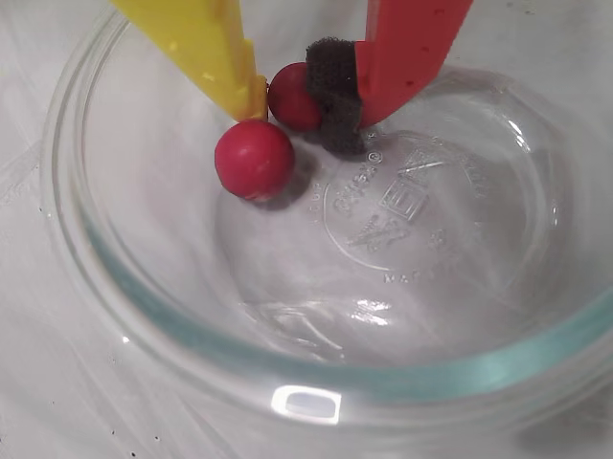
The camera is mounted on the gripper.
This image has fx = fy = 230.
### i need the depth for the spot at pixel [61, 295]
10.8 cm.

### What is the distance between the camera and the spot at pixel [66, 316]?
10.7 cm.

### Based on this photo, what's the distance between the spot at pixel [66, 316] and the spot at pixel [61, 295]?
1.0 cm.

